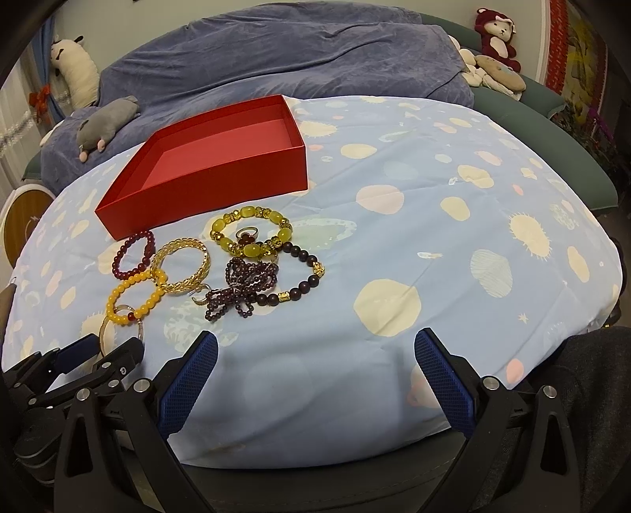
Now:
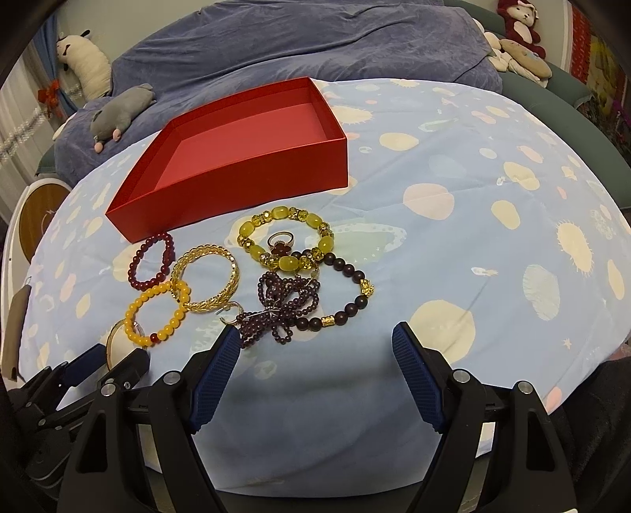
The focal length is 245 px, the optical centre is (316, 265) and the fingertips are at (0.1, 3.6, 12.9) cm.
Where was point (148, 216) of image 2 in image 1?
[132, 216]
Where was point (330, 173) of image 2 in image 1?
[292, 178]
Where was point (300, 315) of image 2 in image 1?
[260, 291]
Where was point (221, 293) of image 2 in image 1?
[194, 275]
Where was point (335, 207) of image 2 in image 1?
[295, 206]
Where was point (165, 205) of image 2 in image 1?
[148, 207]
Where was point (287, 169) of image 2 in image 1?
[253, 174]
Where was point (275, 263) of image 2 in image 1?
[240, 250]
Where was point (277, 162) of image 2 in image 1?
[246, 169]
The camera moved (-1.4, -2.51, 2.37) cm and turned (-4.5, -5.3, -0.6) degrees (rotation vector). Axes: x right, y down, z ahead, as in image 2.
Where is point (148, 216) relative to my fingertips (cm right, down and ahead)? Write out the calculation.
Same point in image 1: (132, 216)
Lens distortion: too large to triangulate
Depth ≈ 19.2 cm
Right of the camera ≈ -16.2 cm
Down from the camera ≈ -4.7 cm
From the fingertips = (right, down, depth) - fingertips = (-16.2, -4.7, 19.2) - (0.1, 3.6, 12.9) = (-16.3, -8.3, 6.3) cm
If I closed now, would that point be between the fingertips? no
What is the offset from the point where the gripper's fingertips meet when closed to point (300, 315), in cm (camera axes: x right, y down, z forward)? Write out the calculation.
Same point in image 1: (260, 291)
Lens distortion: small
Corrected for the turn = (260, 291) rotated by (4.5, 5.3, 0.6) degrees = (283, 271)
Parallax in y = 271 - 315 = -44 px
Pixels from centre = 271 - 265 = 6 px
Depth = (focal length × move down - pixels from centre × move ahead) / parallax = (245 × (-2.51) - 6 × 2.37) / (-44) = (-614.95 - 14.22) / (-44) = -629.17 / (-44) = 14.3 cm
Right of the camera = (x - centre x) × depth / focal length = (300 - 316) × 14.3 / 245 = -0.9 cm
Down from the camera = (y - centre y) × depth / focal length = (315 - 265) × 14.3 / 245 = 2.9 cm
From the fingertips = (right, down, depth) - fingertips = (-0.9, 2.9, 14.3) - (0.1, 3.6, 12.9) = (-1.0, -0.7, 1.4) cm
If I closed now, would that point be between the fingertips? no
